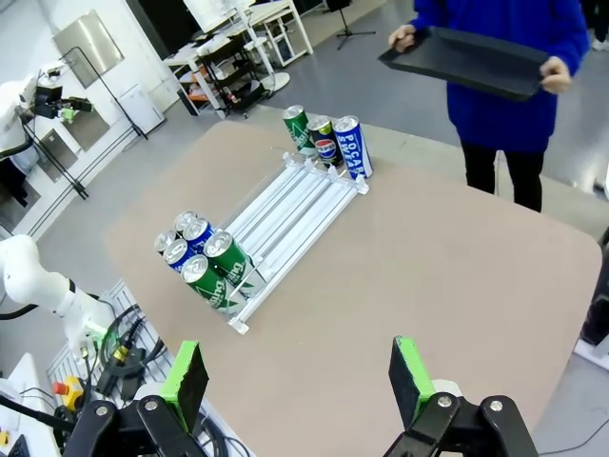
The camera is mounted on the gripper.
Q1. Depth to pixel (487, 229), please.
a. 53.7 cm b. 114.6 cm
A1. a

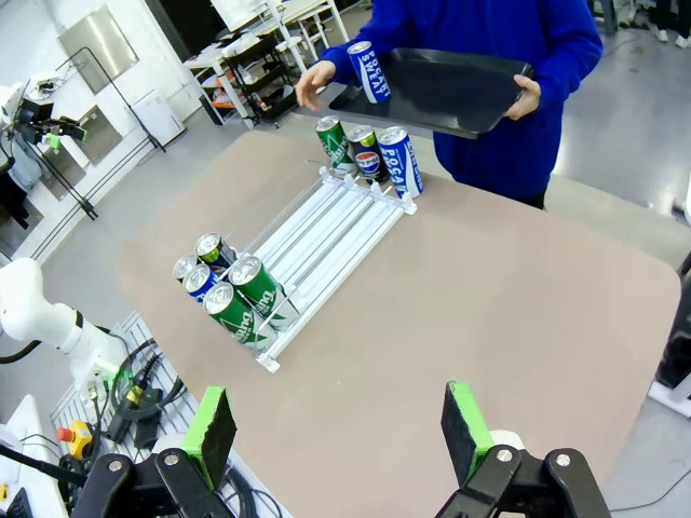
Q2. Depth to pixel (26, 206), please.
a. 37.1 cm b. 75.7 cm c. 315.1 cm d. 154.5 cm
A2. c

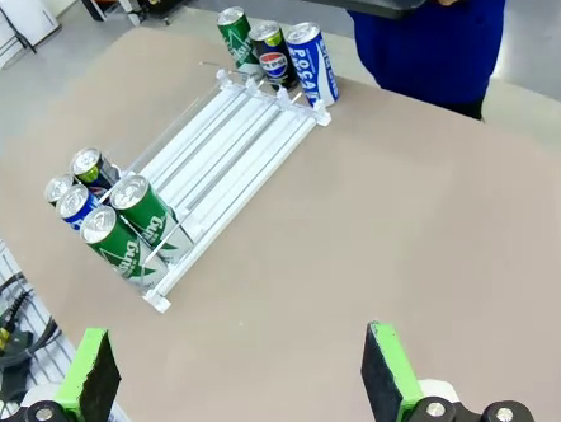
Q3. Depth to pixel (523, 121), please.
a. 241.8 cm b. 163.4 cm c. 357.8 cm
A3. b

